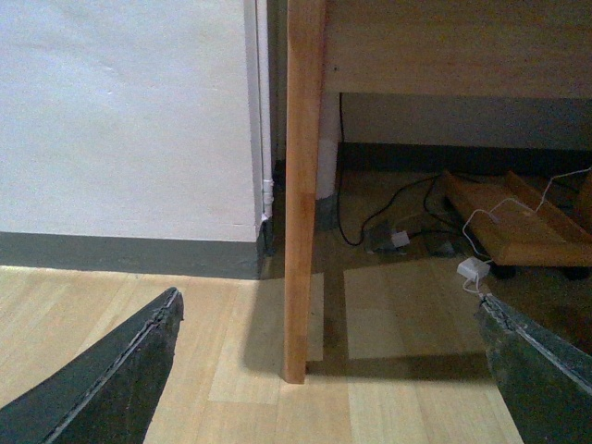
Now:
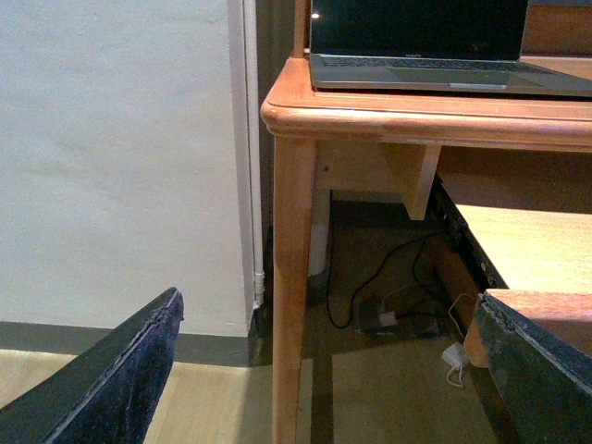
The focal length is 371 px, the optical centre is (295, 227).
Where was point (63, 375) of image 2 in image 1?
on the gripper
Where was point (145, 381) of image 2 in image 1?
on the gripper
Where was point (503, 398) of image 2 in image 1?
on the gripper
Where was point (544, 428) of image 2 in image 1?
on the gripper
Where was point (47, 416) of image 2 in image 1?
on the gripper
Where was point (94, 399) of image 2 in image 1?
on the gripper
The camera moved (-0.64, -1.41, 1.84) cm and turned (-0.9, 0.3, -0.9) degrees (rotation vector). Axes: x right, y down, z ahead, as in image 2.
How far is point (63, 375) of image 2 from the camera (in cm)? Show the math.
Match in image 1: it moves with the camera, so can't triangulate
Depth: about 6.7 cm
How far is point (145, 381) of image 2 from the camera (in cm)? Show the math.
Match in image 1: it moves with the camera, so can't triangulate
Depth: about 8.1 cm
